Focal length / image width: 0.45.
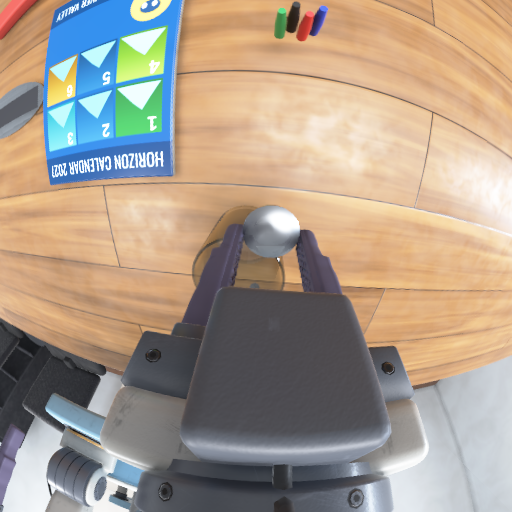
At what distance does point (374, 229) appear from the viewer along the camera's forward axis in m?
0.290

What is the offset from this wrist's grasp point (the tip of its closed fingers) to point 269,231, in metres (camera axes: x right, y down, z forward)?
(-0.001, -0.002, -0.014)

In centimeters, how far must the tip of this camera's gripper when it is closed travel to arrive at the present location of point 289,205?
12.8

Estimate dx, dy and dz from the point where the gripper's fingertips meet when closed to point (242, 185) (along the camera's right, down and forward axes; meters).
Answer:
(-0.027, -0.072, 0.104)

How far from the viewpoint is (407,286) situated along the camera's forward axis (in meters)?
0.336

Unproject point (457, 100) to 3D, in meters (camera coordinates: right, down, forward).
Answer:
(0.278, -0.215, 0.180)

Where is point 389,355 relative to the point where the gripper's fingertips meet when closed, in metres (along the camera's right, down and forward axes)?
(0.031, 0.045, -0.109)

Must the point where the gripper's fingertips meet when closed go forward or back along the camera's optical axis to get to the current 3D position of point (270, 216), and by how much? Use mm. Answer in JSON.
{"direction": "back", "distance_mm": 19}

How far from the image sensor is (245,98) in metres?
0.219

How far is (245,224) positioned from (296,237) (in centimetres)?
3.6

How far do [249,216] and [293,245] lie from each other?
3.7 centimetres

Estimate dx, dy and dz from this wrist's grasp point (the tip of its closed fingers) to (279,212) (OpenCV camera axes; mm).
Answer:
(5, -14, -19)

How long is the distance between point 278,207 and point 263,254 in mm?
36

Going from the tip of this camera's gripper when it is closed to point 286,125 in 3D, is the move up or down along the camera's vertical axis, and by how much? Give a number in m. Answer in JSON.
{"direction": "up", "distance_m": 0.134}

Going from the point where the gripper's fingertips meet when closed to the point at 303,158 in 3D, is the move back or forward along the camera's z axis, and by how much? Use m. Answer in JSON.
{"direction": "forward", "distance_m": 0.083}

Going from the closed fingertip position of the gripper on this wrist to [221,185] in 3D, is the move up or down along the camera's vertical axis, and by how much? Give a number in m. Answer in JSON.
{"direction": "up", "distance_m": 0.073}

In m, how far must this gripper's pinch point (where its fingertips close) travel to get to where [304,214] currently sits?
0.135

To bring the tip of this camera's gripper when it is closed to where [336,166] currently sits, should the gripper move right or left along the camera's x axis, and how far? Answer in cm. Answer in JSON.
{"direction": "right", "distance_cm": 8.6}

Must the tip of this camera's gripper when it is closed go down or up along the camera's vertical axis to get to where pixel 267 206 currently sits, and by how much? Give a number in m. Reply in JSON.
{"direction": "up", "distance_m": 0.018}

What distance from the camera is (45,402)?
752mm
